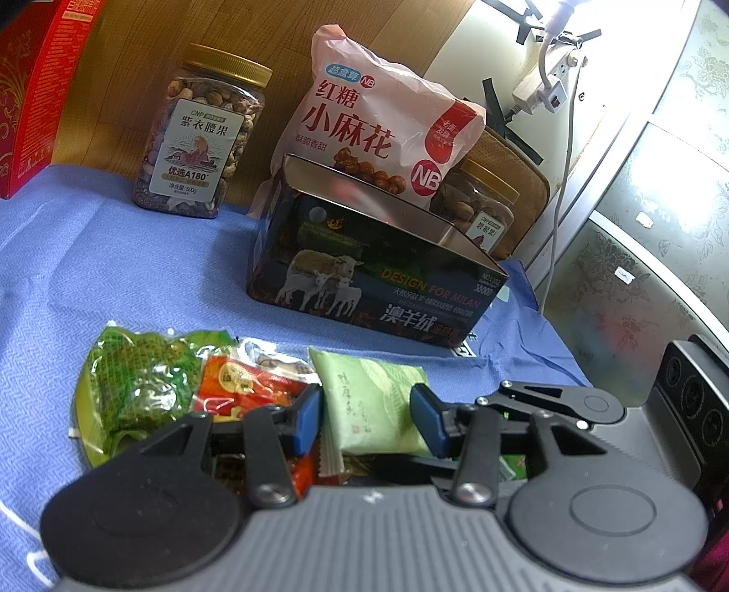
Give me the range from the camera to the point at column 105, row 390.
(A) 7.4 centimeters
(B) 3.7 centimeters
(C) 10.5 centimeters
(D) 5.2 centimeters
C
From this vantage point, how far off is the point at column 397, row 80?
(A) 8.7 centimeters
(B) 29.7 centimeters
(C) 54.8 centimeters
(D) 16.1 centimeters
B
Can you estimate how far the point at column 260, row 206 is from the point at column 519, row 390?
(A) 30.4 centimeters
(B) 18.7 centimeters
A
What is the direct line distance between the point at column 105, row 390 and the point at column 461, row 66?
(A) 33.9 centimeters
(B) 50.9 centimeters
(C) 76.3 centimeters
(D) 114.5 centimeters
B
How far apart are the point at column 397, row 80 and the point at column 462, row 101 in real space, point to point?
(A) 15.3 centimeters
(B) 31.5 centimeters
(C) 22.0 centimeters
(D) 10.7 centimeters
D
Give the depth of the point at column 260, row 206 relative to the camera.
(A) 34.0 centimeters
(B) 7.7 centimeters
(C) 12.6 centimeters
(D) 20.7 centimeters
A
From this vantage point, how far off is the point at column 157, row 266?
(A) 40.1 centimeters
(B) 19.3 centimeters
B
